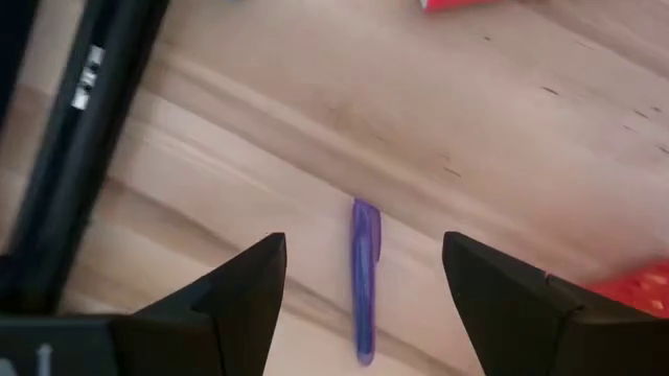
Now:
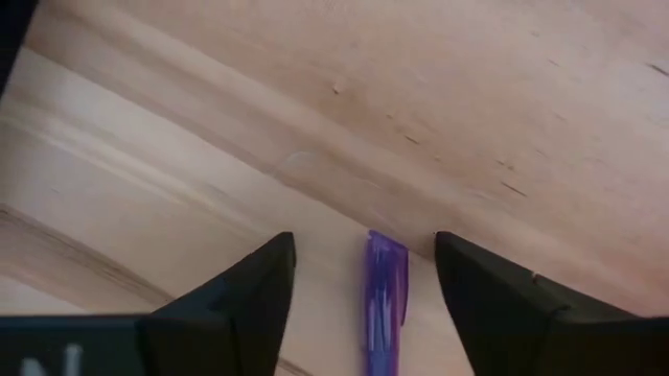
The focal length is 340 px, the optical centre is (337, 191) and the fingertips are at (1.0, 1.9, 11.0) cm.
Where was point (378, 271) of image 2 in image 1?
[360, 226]
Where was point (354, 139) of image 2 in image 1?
[344, 139]
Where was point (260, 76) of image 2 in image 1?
[285, 101]
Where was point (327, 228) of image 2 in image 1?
[327, 197]
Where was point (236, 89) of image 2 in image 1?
[270, 109]
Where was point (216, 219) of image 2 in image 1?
[257, 191]
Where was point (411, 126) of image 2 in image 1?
[381, 130]
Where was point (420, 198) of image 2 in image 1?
[388, 178]
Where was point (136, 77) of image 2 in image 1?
[207, 103]
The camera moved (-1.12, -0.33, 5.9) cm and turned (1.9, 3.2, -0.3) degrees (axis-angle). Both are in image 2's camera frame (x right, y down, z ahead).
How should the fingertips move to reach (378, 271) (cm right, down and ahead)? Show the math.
In image 1: (360, 226)
Lens distortion: small
Corrected for the turn = (360, 226) rotated by (-1.9, -3.2, 0.3) degrees = (341, 237)
Parallax in x = 341 − 378 = -37 px
Pixels from centre = 341 − 337 = 4 px
Depth = (focal length × move right − pixels from centre × move ahead) ÷ parallax = (340 × (-1.12) − 4 × 5.9) ÷ (-37) = (-380.8 − 23.6) ÷ (-37) = -404.4 ÷ (-37) = 10.9 cm
Right of the camera = (x − centre x) × depth ÷ focal length = (378 − 337) × 10.9 ÷ 340 = 1.3 cm
Down from the camera = (y − centre y) × depth ÷ focal length = (271 − 191) × 10.9 ÷ 340 = 2.6 cm
Offset = (right, down, depth) − fingertips = (1.3, 2.6, 10.9) − (1.0, 1.9, 11.0) = (0.3, 0.7, -0.1) cm
Between the fingers? yes
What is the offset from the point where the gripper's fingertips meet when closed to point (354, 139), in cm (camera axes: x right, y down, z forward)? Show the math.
In image 1: (344, 139)
Lens distortion: small
Corrected for the turn = (344, 139) rotated by (-1.9, -3.2, 0.3) degrees = (325, 150)
Parallax in x = 325 − 354 = -29 px
Pixels from centre = 325 − 337 = -12 px
Depth = (focal length × move right − pixels from centre × move ahead) ÷ parallax = (340 × (-1.12) − (-12) × 5.9) ÷ (-29) = (-380.8 − (-70.8)) ÷ (-29) = -310 ÷ (-29) = 10.7 cm
Right of the camera = (x − centre x) × depth ÷ focal length = (354 − 337) × 10.7 ÷ 340 = 0.5 cm
Down from the camera = (y − centre y) × depth ÷ focal length = (139 − 191) × 10.7 ÷ 340 = -1.6 cm
Offset = (right, down, depth) − fingertips = (0.5, -1.6, 10.7) − (1.0, 1.9, 11.0) = (-0.5, -3.5, -0.3) cm
Between the fingers? no
